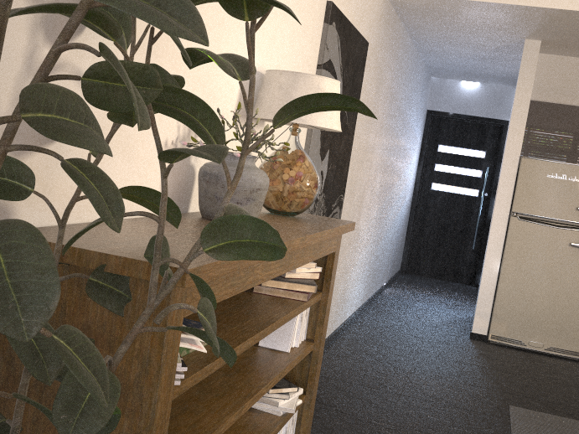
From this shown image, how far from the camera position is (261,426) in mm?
2869

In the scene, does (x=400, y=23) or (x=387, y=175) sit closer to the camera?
(x=400, y=23)

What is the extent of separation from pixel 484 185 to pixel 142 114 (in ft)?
31.2

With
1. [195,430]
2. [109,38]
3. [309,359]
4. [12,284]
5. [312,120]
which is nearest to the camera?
[12,284]

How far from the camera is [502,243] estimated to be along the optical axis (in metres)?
6.67

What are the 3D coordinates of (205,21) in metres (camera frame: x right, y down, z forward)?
(-0.28, -0.66, 2.53)

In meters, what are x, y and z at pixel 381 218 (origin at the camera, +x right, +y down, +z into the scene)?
(0.95, 0.01, 7.62)

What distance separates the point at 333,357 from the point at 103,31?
449cm

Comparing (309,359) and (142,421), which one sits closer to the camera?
(142,421)

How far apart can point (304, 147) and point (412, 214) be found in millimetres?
6417

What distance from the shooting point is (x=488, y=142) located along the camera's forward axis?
10047 mm

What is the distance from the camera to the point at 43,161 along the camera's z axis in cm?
176

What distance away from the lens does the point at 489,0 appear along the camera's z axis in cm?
542

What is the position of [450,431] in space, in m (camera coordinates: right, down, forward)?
(0.92, 1.23, 4.22)

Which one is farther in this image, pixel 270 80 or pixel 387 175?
pixel 387 175

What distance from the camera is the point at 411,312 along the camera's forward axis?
7631 millimetres

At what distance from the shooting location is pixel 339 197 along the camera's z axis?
5.14m

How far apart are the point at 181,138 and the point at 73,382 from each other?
58.8 inches

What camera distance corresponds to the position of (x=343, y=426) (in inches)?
159

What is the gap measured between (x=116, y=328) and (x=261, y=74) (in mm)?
1816

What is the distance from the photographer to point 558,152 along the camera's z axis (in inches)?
267

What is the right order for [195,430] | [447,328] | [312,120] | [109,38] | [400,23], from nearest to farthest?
[109,38] → [195,430] → [312,120] → [400,23] → [447,328]

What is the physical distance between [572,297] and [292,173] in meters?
4.34
